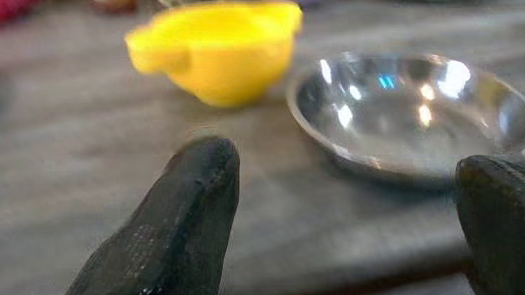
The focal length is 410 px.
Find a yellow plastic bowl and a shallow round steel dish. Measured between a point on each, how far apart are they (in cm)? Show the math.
Yellow plastic bowl: at (224, 51), depth ≈ 27.7 cm
Shallow round steel dish: at (395, 117), depth ≈ 30.1 cm
Gap in the image plane ≈ 12.7 cm
Depth gap = 30.1 − 27.7 = 2.4 cm
Straight-line distance = √(gap in the image plane² + depth gap²) = √(12.7² + 2.4²) = 12.9 cm
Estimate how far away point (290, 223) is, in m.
0.219
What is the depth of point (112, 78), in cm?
36.1
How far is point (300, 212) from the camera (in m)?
0.226
